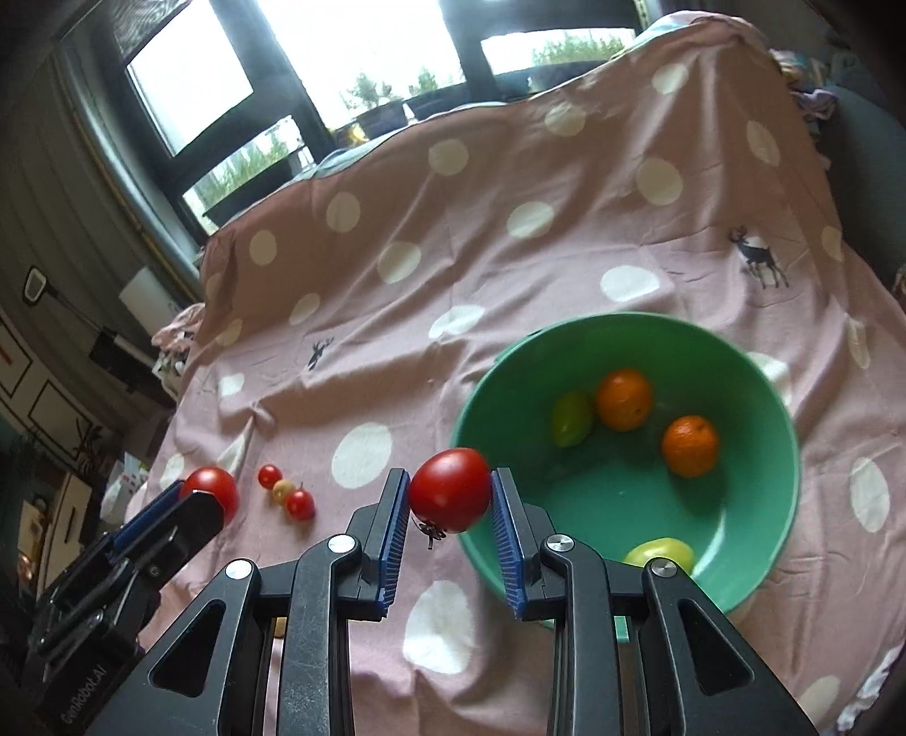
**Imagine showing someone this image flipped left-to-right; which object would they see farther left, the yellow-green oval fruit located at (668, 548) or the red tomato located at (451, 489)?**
the yellow-green oval fruit

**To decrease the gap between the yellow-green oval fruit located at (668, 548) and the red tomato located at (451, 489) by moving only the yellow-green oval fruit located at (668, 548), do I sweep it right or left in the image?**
left

